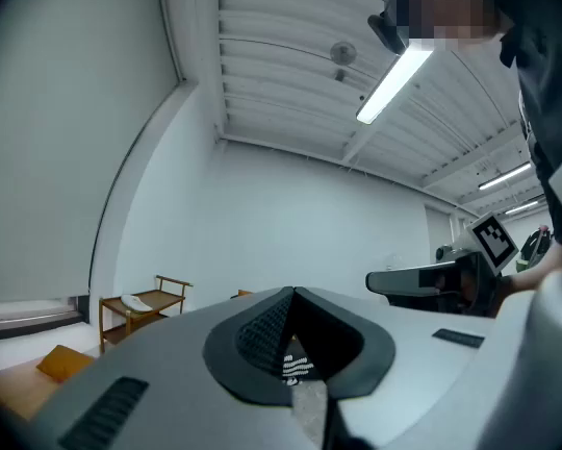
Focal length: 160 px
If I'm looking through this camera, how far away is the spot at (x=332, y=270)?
187 cm
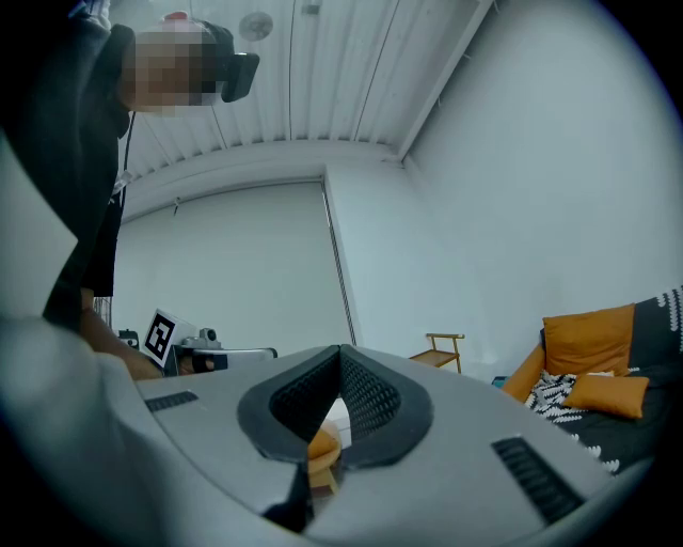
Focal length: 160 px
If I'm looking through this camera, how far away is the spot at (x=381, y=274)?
120 cm
